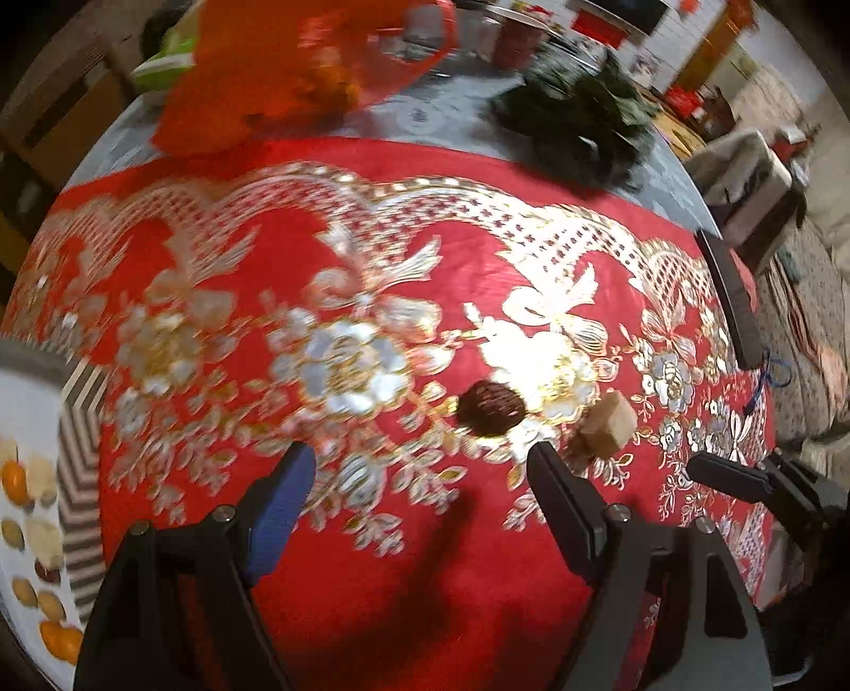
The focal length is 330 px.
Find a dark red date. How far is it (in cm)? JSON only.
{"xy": [491, 406], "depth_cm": 14.0}
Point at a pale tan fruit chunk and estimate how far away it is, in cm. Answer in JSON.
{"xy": [609, 422], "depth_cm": 13.6}
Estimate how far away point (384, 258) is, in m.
0.170
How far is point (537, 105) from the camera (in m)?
0.216
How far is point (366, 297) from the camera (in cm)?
16.2
